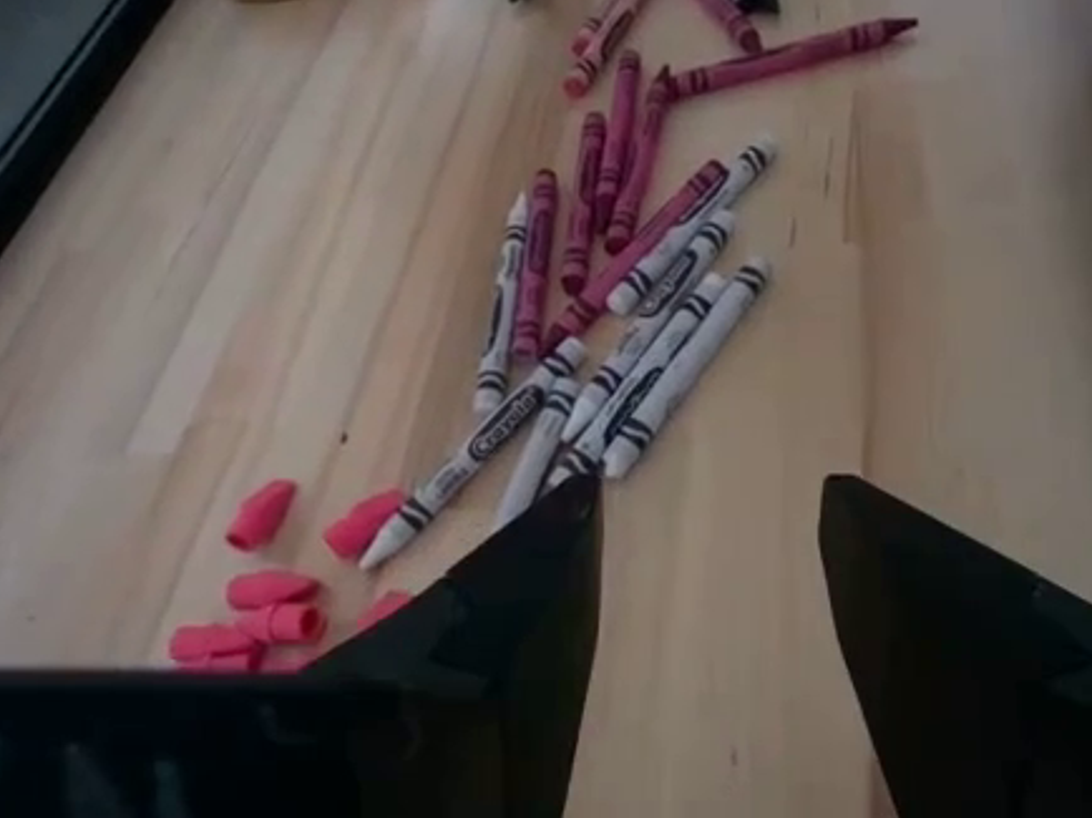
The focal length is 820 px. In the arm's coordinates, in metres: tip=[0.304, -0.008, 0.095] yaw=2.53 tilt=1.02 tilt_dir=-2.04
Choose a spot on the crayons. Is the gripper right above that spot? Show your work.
Crayons: pixel (620, 293)
Where the gripper would land: (792, 713)
Gap right in the picture ≈ -0.038 m
Gap up in the picture ≈ 0.126 m
Picture right, in the arm's axes = (cos(yaw), sin(yaw)) = (cos(2.53), sin(2.53)) = (-0.819, 0.574)
Picture up, in the arm's axes = (-sin(yaw), cos(yaw)) = (-0.574, -0.819)
Move = gap right × picture right + gap up × picture up = -0.038 × (-0.819, 0.574) + 0.126 × (-0.574, -0.819) = (-0.041, -0.125) m
Target = tip + move = (0.304, -0.008) + (-0.041, -0.125) = (0.263, -0.133) m
Length of the move = √((-0.041)² + (-0.125)²) = 0.132 m
Lined up (within 0.02 m)? 0.132 ≥ 0.02, so no
